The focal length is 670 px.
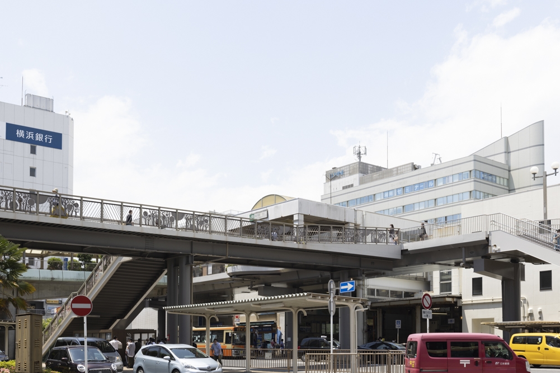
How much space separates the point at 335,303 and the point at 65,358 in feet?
31.6

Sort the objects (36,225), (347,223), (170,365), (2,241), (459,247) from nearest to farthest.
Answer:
1. (2,241)
2. (170,365)
3. (36,225)
4. (459,247)
5. (347,223)

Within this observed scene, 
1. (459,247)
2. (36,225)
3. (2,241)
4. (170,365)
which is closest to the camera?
(2,241)

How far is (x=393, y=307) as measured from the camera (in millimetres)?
58527

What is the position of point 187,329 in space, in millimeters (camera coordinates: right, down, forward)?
(-4803, 7454, 34614)

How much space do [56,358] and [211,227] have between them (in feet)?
41.1

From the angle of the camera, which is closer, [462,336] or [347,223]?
[462,336]

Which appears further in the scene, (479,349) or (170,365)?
(170,365)

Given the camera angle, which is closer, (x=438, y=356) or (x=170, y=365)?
(x=438, y=356)

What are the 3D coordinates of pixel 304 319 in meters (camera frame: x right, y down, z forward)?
(2.31, 12.50, 63.08)

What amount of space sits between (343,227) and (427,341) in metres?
22.2

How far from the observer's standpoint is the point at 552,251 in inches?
1349

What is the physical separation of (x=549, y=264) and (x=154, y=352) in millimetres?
32039

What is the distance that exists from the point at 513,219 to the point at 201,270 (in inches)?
1136

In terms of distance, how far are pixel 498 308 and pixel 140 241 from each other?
28946mm

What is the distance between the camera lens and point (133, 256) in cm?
3498

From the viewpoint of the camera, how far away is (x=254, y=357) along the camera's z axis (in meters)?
31.6

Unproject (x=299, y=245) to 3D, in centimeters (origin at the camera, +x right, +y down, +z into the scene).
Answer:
(108, 338, 3816)

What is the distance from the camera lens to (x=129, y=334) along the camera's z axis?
4309 centimetres

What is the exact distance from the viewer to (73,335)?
39.2 metres

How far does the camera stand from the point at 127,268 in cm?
3618

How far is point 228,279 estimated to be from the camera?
55703mm

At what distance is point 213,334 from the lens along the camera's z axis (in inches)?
1921
